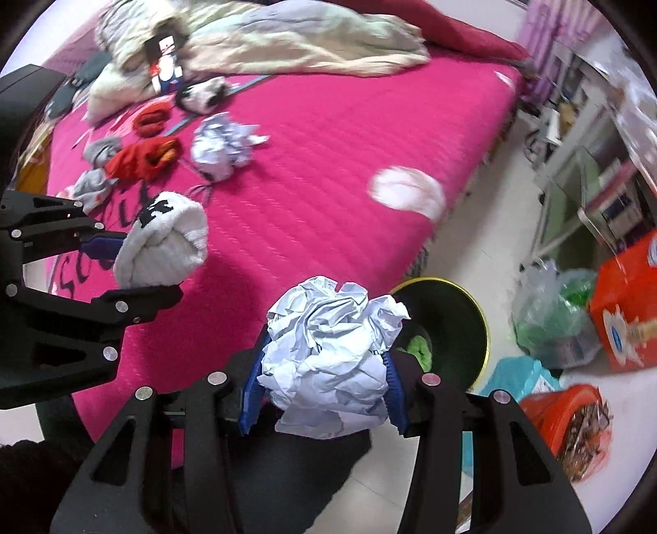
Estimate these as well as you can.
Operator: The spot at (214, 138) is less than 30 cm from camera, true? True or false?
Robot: true
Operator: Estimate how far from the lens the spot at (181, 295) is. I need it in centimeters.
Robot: 13 cm
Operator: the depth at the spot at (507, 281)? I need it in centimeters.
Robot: 67 cm
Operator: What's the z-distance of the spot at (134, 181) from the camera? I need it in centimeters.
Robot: 25 cm
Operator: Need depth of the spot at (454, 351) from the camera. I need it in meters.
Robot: 0.51 m
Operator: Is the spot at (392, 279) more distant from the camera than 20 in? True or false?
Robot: false
